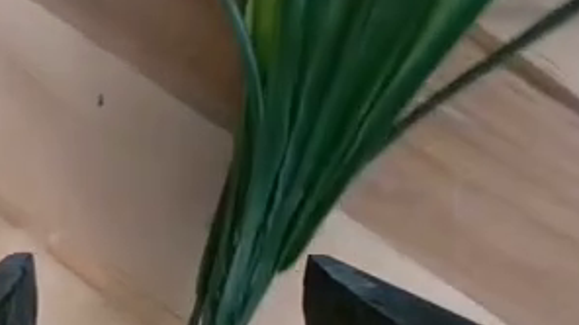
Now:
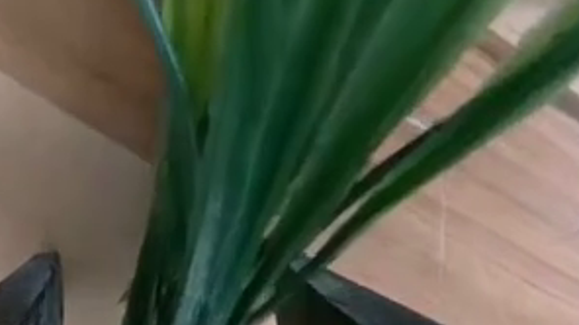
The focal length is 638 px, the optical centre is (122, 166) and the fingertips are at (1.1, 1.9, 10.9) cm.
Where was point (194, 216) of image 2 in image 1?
[251, 187]
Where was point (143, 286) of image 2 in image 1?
[219, 227]
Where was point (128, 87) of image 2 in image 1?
[216, 73]
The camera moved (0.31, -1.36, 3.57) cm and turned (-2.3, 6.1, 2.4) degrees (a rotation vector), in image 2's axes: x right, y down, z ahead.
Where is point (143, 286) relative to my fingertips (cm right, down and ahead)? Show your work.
Same point in image 1: (219, 227)
Lens distortion: small
Without the rotation = (219, 227) rotated by (2.3, -6.1, -2.4) degrees = (152, 198)
Shift in y = 198 - 286 = -88 px
Pixels from centre = 198 - 166 = 32 px
Depth = (focal length * move down - pixels from centre * move ahead) / shift = (638 * (-1.36) - 32 * 3.57) / (-88) = (-867.68 - 114.24) / (-88) = -981.92 / (-88) = 11.2 cm
Right of the camera = (x - centre x) * depth / focal length = (143 - 122) * 11.2 / 638 = 0.4 cm
Down from the camera = (y - centre y) * depth / focal length = (286 - 166) * 11.2 / 638 = 2.1 cm
Offset = (right, down, depth) - fingertips = (0.4, 2.1, 11.2) - (1.1, 1.9, 10.9) = (-0.7, 0.2, 0.3) cm
Would the fingertips close on that exact spot? yes
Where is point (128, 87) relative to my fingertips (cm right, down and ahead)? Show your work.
Same point in image 1: (216, 73)
Lens distortion: small
Without the rotation = (216, 73) rotated by (2.3, -6.1, -2.4) degrees = (143, 45)
Shift in y = 45 - 87 = -42 px
Pixels from centre = 45 - 166 = -121 px
Depth = (focal length * move down - pixels from centre * move ahead) / shift = (638 * (-1.36) - (-121) * 3.57) / (-42) = (-867.68 - (-431.97)) / (-42) = -435.71 / (-42) = 10.4 cm
Right of the camera = (x - centre x) * depth / focal length = (128 - 122) * 10.4 / 638 = 0.1 cm
Down from the camera = (y - centre y) * depth / focal length = (87 - 166) * 10.4 / 638 = -1.3 cm
Offset = (right, down, depth) - fingertips = (0.1, -1.3, 10.4) - (1.1, 1.9, 10.9) = (-1.0, -3.2, -0.5) cm
Would the fingertips close on that exact spot? no
